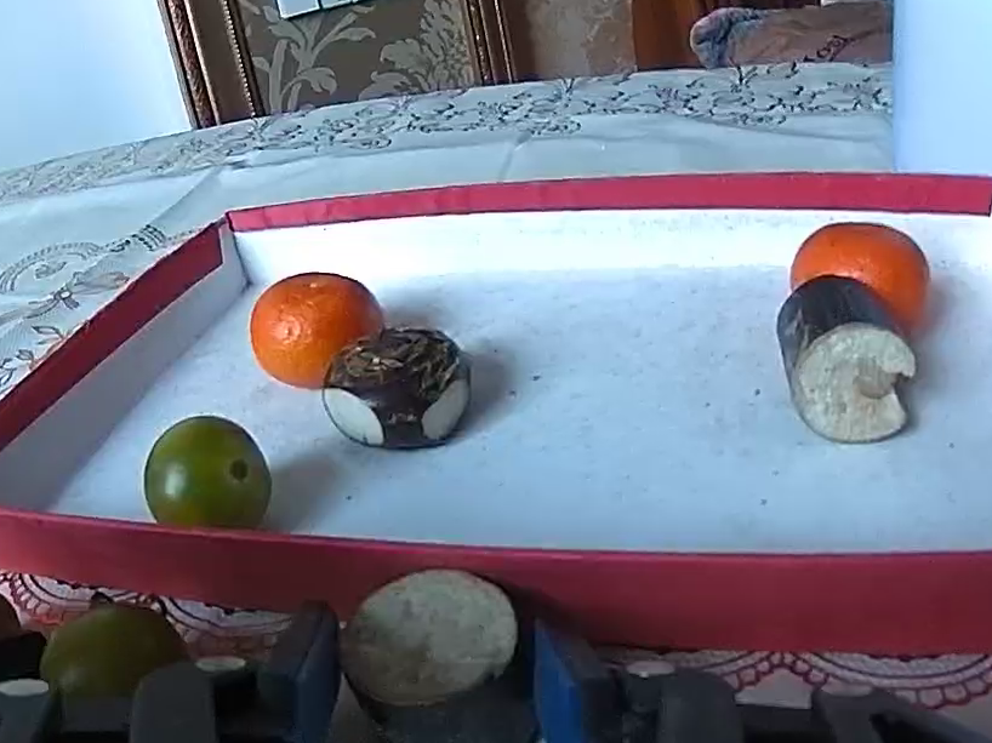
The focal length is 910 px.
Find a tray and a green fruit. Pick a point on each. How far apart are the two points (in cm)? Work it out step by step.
Tray: pixel (636, 476), depth ≈ 22.7 cm
Green fruit: pixel (205, 476), depth ≈ 22.2 cm
Gap across the image ≈ 10.9 cm
Depth gap = 22.7 - 22.2 = 0.5 cm
Straight-line distance = √(gap across the image² + depth gap²) = √(10.9² + 0.5²) = 10.9 cm
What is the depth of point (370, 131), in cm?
59.2
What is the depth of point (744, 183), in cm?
30.3
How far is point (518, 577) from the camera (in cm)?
16.9
